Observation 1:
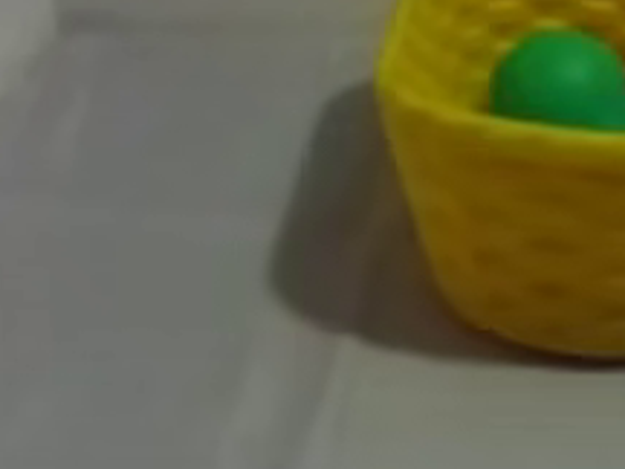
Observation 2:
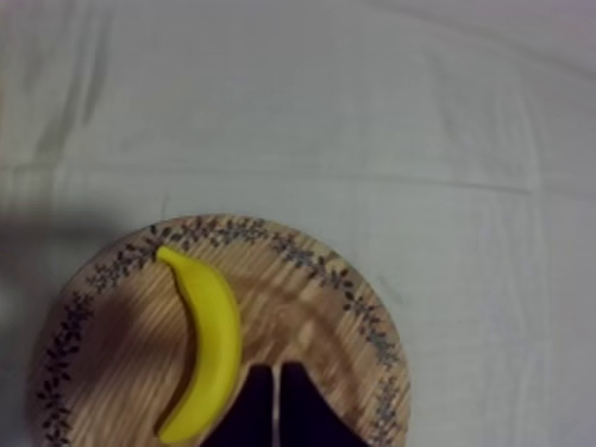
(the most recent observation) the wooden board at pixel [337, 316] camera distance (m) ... 0.43
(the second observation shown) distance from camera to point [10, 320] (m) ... 0.35
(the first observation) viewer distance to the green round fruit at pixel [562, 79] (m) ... 0.51
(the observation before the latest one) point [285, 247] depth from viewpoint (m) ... 0.53
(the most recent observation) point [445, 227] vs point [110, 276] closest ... point [110, 276]
